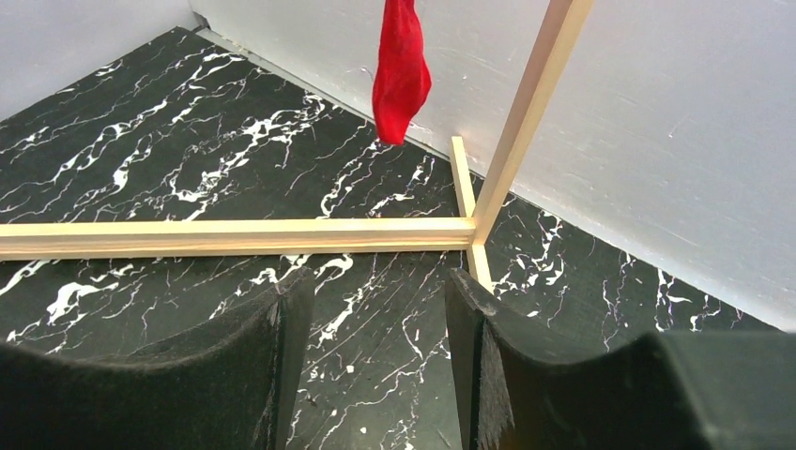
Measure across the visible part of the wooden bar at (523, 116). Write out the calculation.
Real size ≈ 2.2 cm
Opposite edges: (509, 111), (538, 123)
Size in pixels = √((538 - 509)² + (123 - 111)²) = 31 px
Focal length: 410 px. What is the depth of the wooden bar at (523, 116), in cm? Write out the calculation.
Distance = focal length × real size / size in pixels = 410 × 2.2 / 31 = 29.1 cm
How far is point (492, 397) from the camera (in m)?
0.077
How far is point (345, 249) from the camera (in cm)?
39.4
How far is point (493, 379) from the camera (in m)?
0.077
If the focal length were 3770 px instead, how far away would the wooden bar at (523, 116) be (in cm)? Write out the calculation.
Distance = focal length × real size / size in pixels = 3770 × 2.2 / 31 = 267.5 cm
